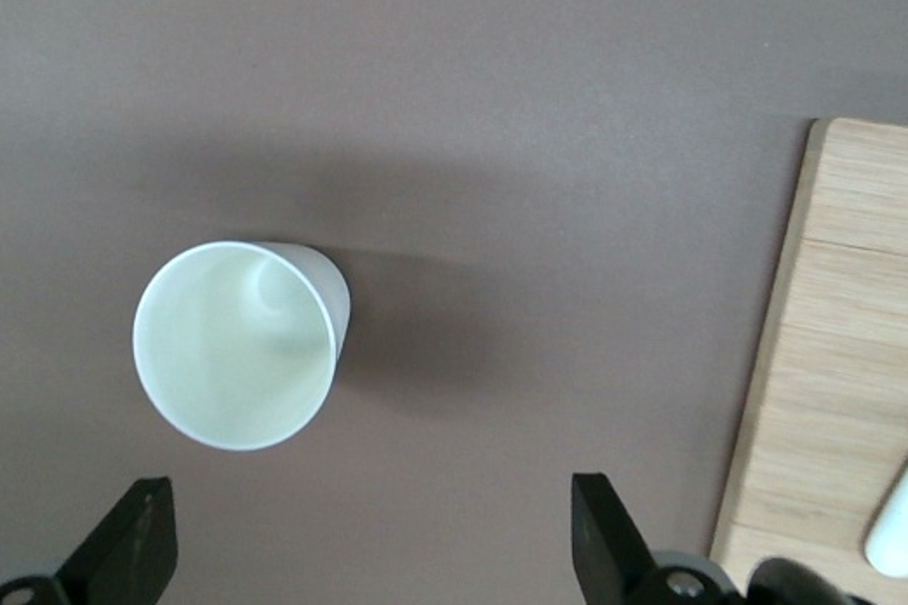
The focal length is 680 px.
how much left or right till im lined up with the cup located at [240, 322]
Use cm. Approximately 6.9 centimetres left.
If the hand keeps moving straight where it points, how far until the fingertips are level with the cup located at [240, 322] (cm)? 14.9 centimetres ahead.
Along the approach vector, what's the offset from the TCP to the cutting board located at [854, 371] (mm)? Roughly 115 millimetres.
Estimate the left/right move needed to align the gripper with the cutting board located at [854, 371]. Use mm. From here, 197 millimetres right.
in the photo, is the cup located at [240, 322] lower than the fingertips No.
